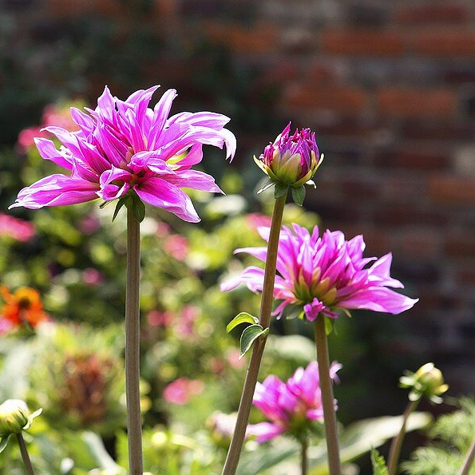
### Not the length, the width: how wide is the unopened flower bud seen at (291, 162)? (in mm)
I'd put it at 38 mm.

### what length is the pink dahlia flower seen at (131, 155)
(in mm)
Roughly 134 mm.

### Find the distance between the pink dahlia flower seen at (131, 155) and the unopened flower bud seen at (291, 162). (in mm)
I'd say 97 mm.

